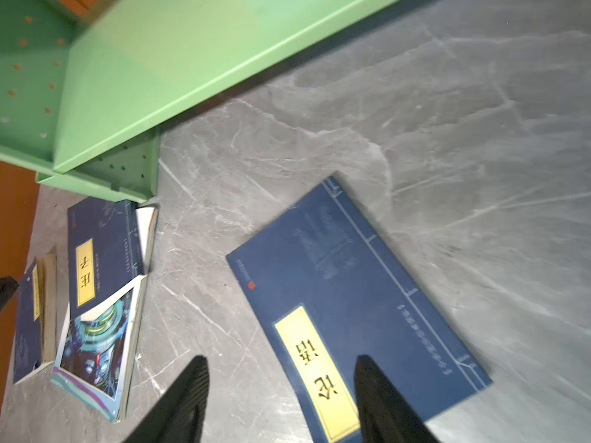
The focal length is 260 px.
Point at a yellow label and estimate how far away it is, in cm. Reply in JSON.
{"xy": [330, 396], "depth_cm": 20.7}
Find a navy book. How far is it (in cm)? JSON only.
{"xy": [338, 302], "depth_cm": 22.1}
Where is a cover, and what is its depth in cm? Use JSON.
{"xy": [28, 334], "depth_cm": 46.5}
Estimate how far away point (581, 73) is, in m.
0.18
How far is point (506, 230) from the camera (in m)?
0.18
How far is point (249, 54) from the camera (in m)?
0.16
